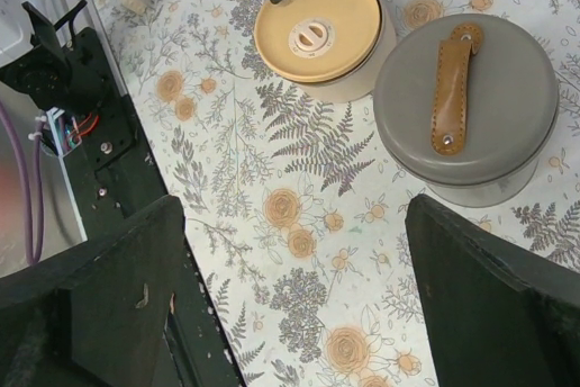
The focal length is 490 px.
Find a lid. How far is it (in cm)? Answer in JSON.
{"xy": [511, 79], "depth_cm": 27.7}
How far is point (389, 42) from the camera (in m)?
0.456
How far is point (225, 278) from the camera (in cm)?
50.2
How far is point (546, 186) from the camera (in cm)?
40.5
